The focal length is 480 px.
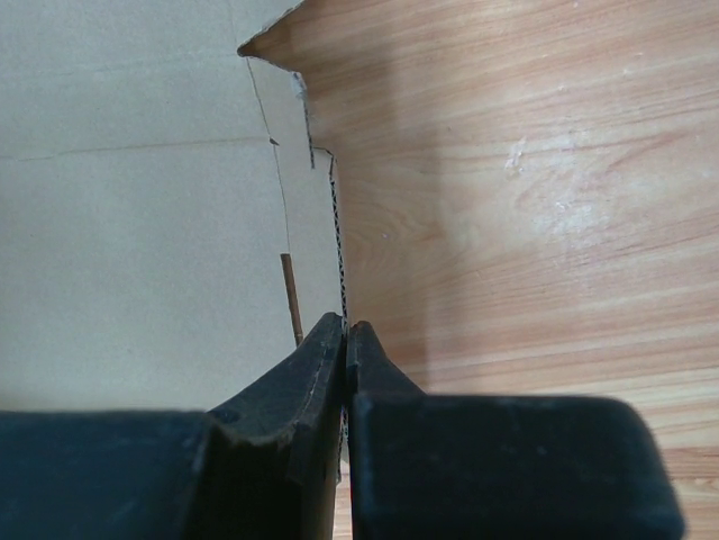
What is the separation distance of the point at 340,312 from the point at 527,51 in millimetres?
115

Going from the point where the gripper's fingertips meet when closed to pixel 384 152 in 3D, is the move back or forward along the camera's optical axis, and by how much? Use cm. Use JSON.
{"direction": "forward", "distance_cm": 2.4}

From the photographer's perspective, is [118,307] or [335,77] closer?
[335,77]

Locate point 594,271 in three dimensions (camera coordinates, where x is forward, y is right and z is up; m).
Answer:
(0.168, 0.083, -0.001)

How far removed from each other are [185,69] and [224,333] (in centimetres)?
10.7

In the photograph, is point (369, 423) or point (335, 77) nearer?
point (369, 423)

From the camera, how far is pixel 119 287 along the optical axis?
0.698ft

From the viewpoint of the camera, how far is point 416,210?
0.177m

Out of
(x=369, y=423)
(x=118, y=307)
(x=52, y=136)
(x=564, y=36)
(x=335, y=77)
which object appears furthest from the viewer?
(x=118, y=307)

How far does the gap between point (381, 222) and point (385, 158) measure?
0.024 m

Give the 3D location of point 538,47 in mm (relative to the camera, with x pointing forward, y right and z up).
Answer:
(153, 58, 71)

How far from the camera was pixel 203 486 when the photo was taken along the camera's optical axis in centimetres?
3.7

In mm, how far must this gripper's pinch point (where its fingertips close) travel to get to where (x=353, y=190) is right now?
56

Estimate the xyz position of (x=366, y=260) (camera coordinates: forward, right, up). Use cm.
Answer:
(18.7, 0.3, 0.4)

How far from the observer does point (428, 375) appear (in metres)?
0.194

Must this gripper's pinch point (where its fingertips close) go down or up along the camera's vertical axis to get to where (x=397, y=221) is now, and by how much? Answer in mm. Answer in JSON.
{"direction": "up", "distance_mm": 35}

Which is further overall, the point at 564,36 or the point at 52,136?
the point at 52,136

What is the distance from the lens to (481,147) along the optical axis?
16.6cm

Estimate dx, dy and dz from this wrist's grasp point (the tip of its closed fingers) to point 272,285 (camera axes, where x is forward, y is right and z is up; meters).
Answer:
(0.049, -0.032, 0.011)

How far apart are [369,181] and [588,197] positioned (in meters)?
0.076

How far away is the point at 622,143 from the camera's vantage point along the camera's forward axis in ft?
0.507

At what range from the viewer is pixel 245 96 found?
0.577ft

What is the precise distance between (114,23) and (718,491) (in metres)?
0.284

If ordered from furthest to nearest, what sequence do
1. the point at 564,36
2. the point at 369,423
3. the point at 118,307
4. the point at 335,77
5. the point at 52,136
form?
the point at 118,307
the point at 52,136
the point at 335,77
the point at 564,36
the point at 369,423

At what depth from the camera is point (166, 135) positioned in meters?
0.186

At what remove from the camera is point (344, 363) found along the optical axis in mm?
109

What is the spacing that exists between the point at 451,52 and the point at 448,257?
0.071m
